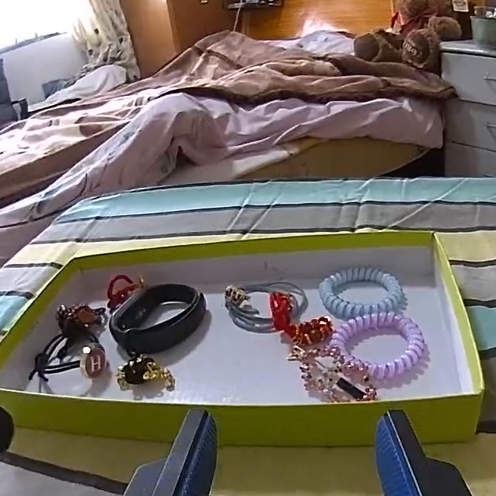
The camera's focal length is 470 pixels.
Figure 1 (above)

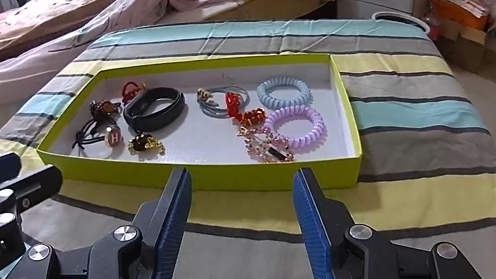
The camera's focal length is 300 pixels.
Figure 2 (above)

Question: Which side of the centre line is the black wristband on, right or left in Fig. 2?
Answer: left

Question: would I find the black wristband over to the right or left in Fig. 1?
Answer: left

